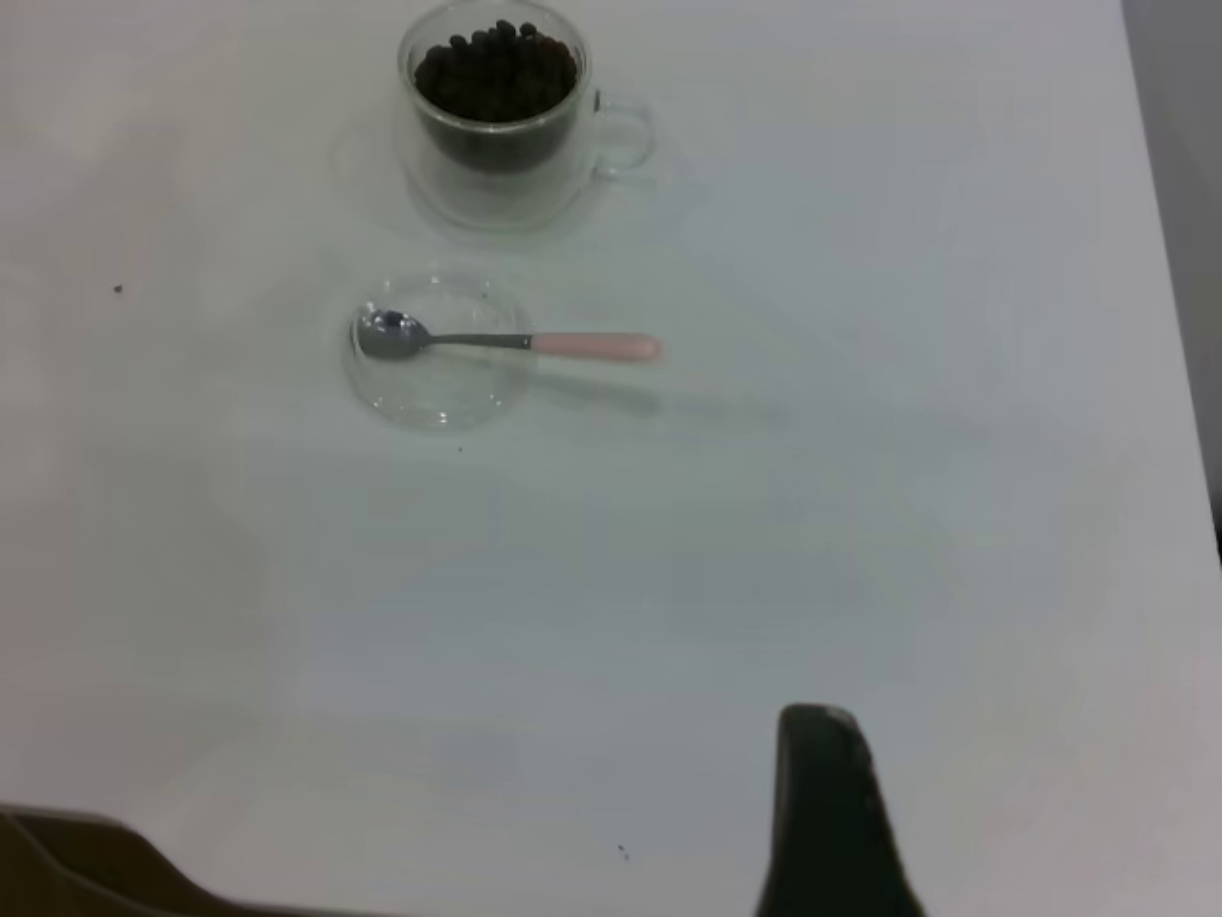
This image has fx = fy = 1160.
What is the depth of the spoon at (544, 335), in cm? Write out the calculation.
True span ≈ 13.4 cm
Edges: (358, 335), (646, 335)
Apparent span = 646 - 358 = 288 px
Distance from the camera = focal length * true span / apparent span = 1160 * 13.4 / 288 = 54.0 cm
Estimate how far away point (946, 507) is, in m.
0.52
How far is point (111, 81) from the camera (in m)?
0.61
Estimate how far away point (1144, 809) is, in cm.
45.9
